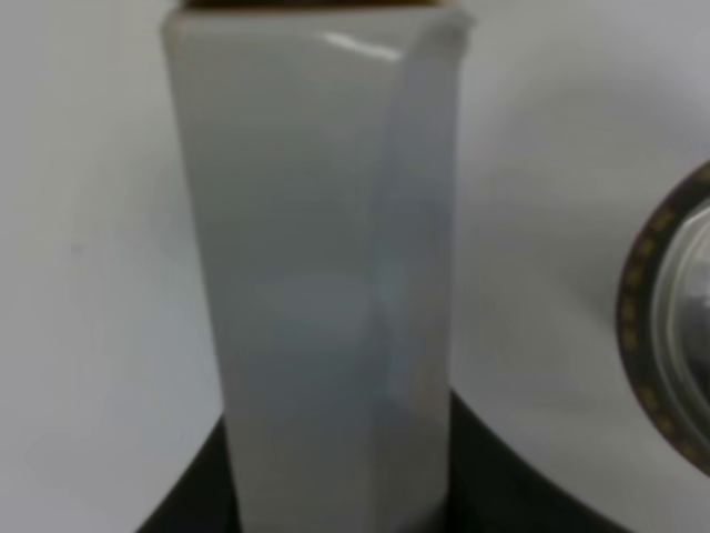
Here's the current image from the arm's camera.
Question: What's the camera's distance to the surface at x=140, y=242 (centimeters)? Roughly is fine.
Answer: From the viewpoint of this photo, the surface at x=140, y=242 is 32 centimeters away.

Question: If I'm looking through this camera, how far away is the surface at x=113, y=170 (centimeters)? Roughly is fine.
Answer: In this image, the depth of the surface at x=113, y=170 is roughly 33 centimeters.

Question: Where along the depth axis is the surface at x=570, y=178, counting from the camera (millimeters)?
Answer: The estimated depth of the surface at x=570, y=178 from the camera is 242 millimeters.

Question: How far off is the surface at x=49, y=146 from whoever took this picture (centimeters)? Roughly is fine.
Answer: The surface at x=49, y=146 sits 35 centimeters from the camera.

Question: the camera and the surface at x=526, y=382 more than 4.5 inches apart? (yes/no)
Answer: Yes.

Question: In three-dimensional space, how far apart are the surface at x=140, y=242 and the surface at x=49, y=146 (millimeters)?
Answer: The estimated distance from the surface at x=49, y=146 to the surface at x=140, y=242 is 84 millimeters.

